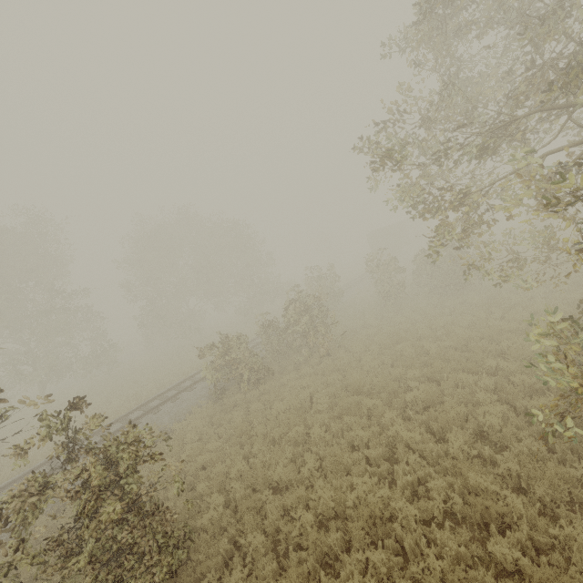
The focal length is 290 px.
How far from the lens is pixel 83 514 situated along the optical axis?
14.5ft

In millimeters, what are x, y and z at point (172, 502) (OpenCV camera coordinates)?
(-3371, 5980, 8266)

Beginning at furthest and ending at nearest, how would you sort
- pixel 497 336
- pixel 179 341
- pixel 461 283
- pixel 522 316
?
pixel 179 341 → pixel 461 283 → pixel 522 316 → pixel 497 336

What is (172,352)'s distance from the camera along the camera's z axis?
94.6 ft

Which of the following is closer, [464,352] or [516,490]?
[516,490]

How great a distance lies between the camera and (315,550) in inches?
229

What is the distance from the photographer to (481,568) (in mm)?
4727

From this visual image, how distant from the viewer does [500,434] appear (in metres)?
6.90

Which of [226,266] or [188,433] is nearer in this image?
[188,433]

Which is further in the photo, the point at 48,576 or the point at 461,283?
the point at 461,283

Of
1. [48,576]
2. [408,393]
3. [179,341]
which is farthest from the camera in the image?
[179,341]

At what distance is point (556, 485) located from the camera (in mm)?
5367

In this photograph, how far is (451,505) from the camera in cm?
606

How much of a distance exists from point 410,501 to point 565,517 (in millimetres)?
2597

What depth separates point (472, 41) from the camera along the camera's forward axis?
30.3 ft

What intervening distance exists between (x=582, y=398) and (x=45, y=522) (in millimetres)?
14471

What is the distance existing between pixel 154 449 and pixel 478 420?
37.4ft

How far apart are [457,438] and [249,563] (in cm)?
560

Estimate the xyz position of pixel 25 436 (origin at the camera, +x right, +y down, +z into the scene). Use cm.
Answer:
(-1694, 927, 1859)

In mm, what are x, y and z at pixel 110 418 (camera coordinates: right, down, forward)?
(-10671, 7499, 17203)

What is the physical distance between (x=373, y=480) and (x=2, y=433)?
27831 mm
